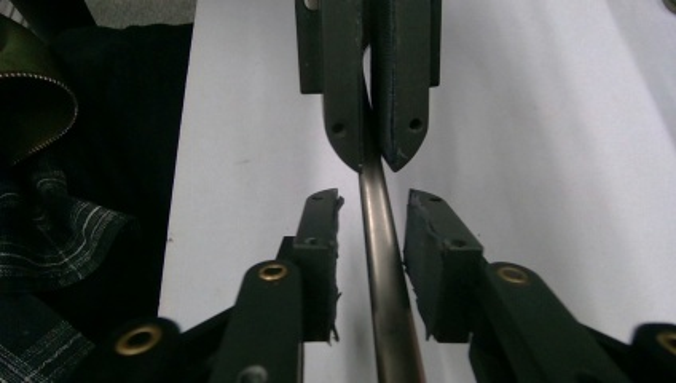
Q1. What's the distance from my viewpoint to point (182, 182)? Report lengths in inches. Number only.
A1. 6.1

Q2. Give me the range from the camera to point (656, 133). Report lengths in inches. Number only.
A2. 6.5

Q3. which is nearer, point (34, 118) or point (479, 136)
A3. point (479, 136)

Q4. How far are point (182, 182) and point (587, 192) from each other? Report lengths in inches. Number only.
A4. 7.1

